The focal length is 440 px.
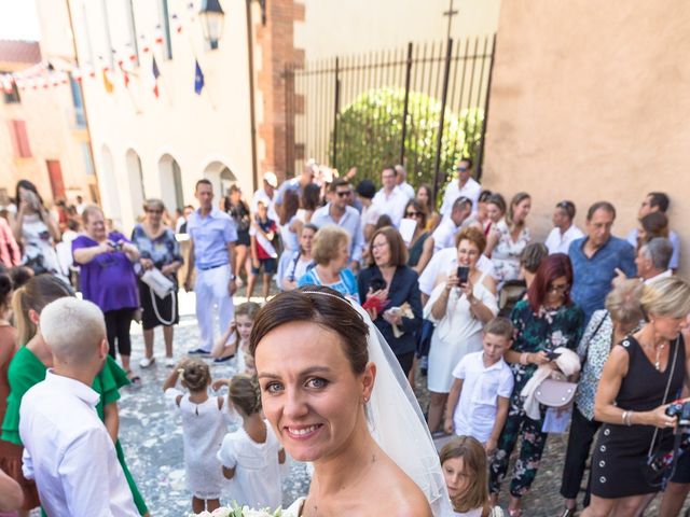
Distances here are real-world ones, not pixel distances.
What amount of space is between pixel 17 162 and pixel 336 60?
24.4 metres

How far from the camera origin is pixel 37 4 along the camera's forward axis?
22.7 metres

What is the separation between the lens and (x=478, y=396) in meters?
3.11

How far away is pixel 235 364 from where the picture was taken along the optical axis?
212 inches

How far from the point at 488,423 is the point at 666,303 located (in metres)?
1.43

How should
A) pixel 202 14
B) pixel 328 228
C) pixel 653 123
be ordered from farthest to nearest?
pixel 202 14
pixel 653 123
pixel 328 228

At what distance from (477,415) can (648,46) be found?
4.91 meters

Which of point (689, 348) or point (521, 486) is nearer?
point (689, 348)

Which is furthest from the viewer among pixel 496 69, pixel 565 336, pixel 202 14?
pixel 202 14

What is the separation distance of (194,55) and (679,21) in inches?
429

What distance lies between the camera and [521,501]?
3.31m

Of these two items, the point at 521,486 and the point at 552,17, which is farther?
the point at 552,17

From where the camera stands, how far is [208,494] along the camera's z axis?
9.86ft

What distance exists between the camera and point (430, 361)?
3.81 metres

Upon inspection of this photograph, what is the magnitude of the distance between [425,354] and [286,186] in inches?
167

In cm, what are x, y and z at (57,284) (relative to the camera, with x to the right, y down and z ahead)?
(-187, 17, 288)

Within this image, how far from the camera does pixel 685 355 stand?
96.0 inches

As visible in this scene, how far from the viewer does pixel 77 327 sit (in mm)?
2082

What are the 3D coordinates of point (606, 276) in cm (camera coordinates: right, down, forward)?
(240, 16, 407)

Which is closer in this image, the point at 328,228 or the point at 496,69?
the point at 328,228

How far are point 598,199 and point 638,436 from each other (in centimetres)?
420

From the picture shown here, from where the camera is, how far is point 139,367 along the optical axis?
531 cm

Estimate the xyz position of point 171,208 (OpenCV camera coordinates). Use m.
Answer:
(-6.14, -1.78, 15.72)
